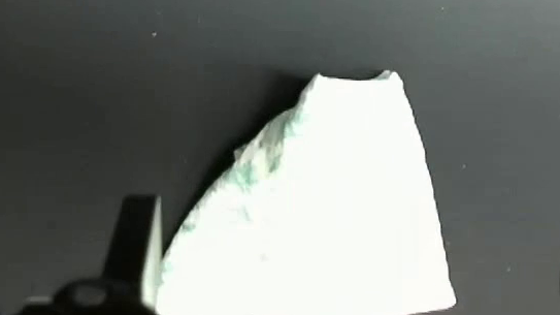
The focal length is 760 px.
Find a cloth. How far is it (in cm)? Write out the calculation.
Pixel: (309, 245)
Edges: (173, 240), (431, 187)
Size in pixels = √((431 − 173)² + (240 − 187)²) = 263 px
Actual size ≈ 17.4 cm
Depth = focal length × actual size / size in pixels = 760 × 17.4 / 263 = 50.3 cm
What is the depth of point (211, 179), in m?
0.49
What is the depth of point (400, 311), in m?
0.53
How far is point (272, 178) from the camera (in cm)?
46.2
